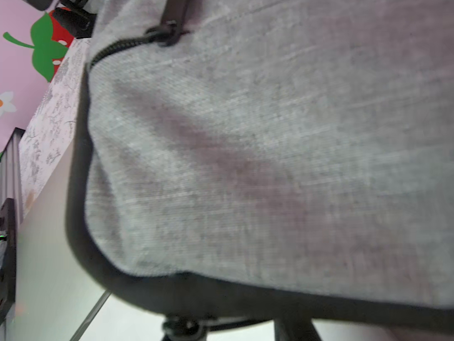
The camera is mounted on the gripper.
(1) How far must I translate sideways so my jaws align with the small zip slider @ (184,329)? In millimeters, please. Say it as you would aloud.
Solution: Left: thirteen millimetres.
